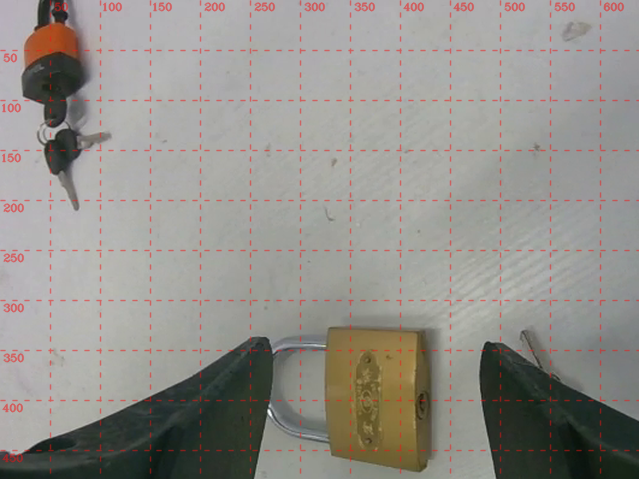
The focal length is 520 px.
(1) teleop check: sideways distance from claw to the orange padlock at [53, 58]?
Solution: 23 centimeters left
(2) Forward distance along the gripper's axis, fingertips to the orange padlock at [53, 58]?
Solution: 27 centimeters
